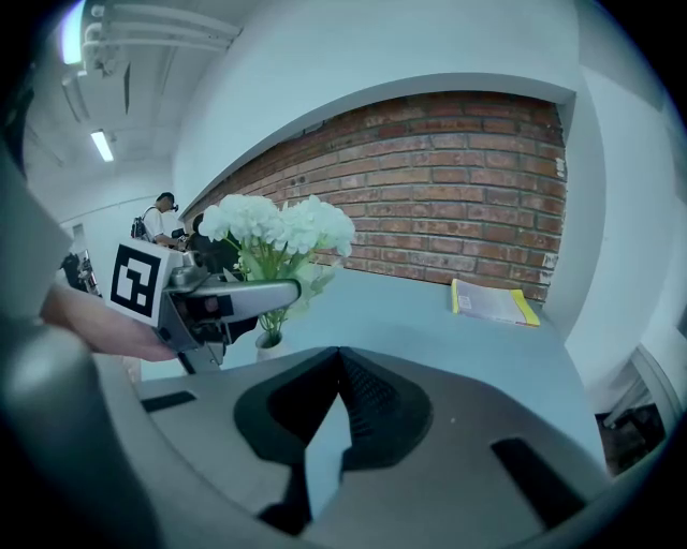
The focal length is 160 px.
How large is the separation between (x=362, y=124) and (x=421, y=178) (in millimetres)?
321

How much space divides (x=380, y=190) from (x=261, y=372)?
64.2 cm

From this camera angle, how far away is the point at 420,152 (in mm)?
450

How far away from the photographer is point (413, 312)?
415 millimetres

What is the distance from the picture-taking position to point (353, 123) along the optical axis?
0.52m

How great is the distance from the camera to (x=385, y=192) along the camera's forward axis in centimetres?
56.2

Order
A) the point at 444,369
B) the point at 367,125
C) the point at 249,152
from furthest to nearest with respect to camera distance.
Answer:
the point at 249,152
the point at 367,125
the point at 444,369

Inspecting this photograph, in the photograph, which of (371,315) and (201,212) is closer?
(371,315)

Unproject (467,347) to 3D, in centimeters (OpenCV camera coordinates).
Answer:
(26.3, 16.5, 27.1)

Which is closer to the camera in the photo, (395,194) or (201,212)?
(395,194)

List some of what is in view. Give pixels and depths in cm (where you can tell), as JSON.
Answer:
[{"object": "vase", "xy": [269, 344]}, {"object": "white flowers", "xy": [281, 226], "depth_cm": 13.9}]

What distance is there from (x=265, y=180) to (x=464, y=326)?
1.19 metres

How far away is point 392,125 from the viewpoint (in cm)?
45.8

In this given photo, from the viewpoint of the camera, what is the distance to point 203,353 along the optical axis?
0.418ft

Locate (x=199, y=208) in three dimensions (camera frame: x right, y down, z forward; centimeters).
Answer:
(-215.2, -91.9, 187.8)

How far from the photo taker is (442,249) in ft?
1.70

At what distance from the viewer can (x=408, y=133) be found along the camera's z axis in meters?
0.44

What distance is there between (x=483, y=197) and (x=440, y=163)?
0.584 feet
